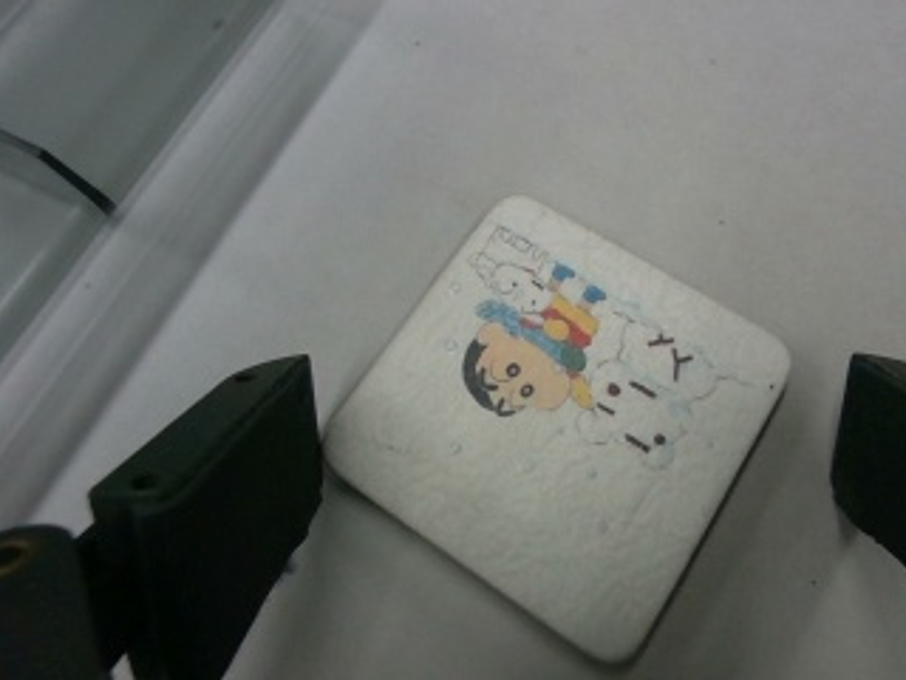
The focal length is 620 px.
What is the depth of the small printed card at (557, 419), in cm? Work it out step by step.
Real span ≈ 6.1 cm
Opposite edges: (402, 326), (712, 513)
Span in pixels = √((712 − 402)² + (513 − 326)²) = 362 px
Distance from the camera = focal length × real span / span in pixels = 620 × 6.1 / 362 = 10.4 cm
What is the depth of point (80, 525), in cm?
10.1
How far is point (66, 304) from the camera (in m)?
0.11
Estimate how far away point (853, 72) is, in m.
0.12
